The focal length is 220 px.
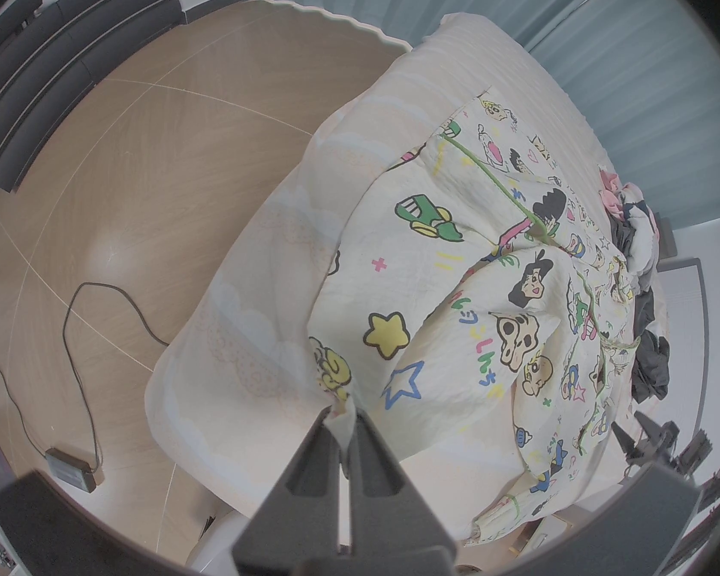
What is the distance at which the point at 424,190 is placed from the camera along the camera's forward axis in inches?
5.23

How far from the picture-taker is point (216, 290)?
0.409 feet

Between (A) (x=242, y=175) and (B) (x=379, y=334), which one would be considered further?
(A) (x=242, y=175)

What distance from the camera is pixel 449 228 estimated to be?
12.7 centimetres

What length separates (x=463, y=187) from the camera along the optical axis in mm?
132

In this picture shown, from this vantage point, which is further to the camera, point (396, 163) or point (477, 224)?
point (396, 163)

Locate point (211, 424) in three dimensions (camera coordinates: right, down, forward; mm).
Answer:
(-81, 76, 94)

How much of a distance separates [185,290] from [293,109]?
2.164 ft

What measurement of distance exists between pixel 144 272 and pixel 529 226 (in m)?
0.713

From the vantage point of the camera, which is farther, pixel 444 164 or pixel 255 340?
pixel 444 164

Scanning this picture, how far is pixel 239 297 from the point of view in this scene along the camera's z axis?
0.116 meters

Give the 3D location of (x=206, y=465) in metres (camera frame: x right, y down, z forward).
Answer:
(-0.088, 0.105, 0.089)

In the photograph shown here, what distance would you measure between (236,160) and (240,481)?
0.700 meters

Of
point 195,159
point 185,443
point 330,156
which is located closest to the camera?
point 185,443

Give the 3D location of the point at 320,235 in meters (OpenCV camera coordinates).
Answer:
(-0.023, -0.032, 0.129)

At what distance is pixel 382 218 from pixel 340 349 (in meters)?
0.075

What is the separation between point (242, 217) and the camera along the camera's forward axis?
51.1 centimetres

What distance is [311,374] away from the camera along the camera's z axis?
11.0 cm

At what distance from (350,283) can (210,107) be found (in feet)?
2.854

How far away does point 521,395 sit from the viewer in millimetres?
148

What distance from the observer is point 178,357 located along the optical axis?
0.116 m

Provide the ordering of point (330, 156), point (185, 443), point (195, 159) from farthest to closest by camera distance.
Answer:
point (195, 159), point (330, 156), point (185, 443)

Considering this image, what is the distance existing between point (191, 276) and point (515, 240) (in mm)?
604
